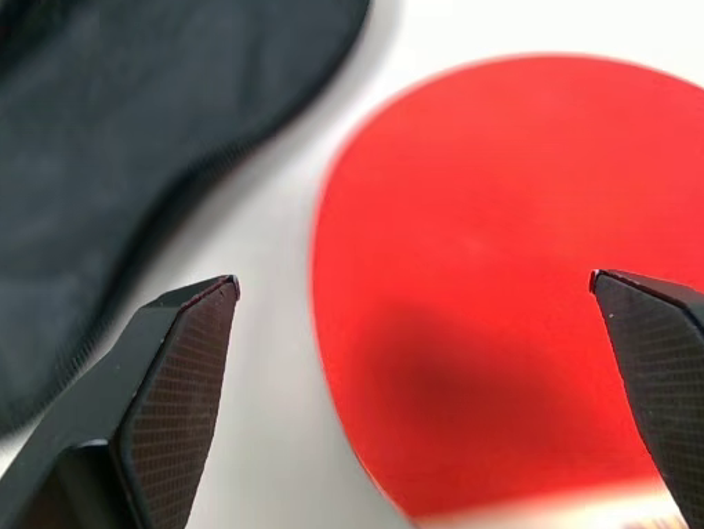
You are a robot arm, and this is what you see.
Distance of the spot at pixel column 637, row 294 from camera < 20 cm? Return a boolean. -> true
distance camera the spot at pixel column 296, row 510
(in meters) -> 0.140
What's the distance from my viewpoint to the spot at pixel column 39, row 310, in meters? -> 0.179
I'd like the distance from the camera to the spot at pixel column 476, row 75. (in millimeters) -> 204
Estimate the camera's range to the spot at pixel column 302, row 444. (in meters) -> 0.147
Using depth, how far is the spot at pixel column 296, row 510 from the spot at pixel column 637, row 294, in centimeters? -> 9.8
